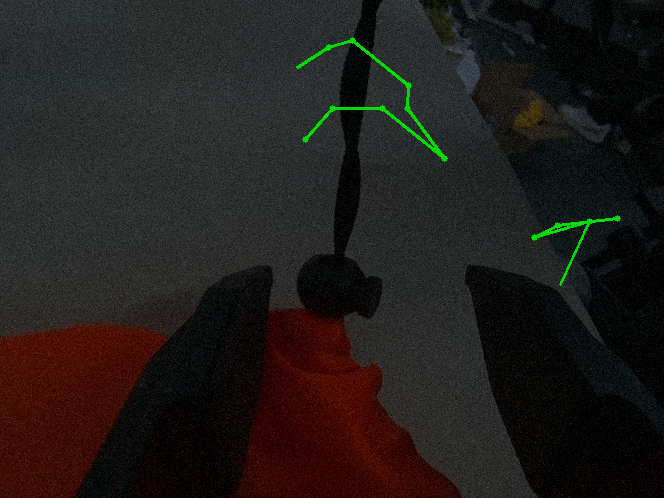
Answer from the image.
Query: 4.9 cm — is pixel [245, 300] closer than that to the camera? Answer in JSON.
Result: {"answer": false}
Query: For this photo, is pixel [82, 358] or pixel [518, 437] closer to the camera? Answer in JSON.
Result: {"answer": "pixel [518, 437]"}
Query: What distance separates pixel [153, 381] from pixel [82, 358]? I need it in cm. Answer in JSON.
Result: {"answer_cm": 4.7}
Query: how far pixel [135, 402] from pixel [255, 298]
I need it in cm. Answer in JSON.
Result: {"answer_cm": 3.7}
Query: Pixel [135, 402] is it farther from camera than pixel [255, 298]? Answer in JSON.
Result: {"answer": false}
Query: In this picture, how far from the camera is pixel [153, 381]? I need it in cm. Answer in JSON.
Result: {"answer_cm": 6.4}
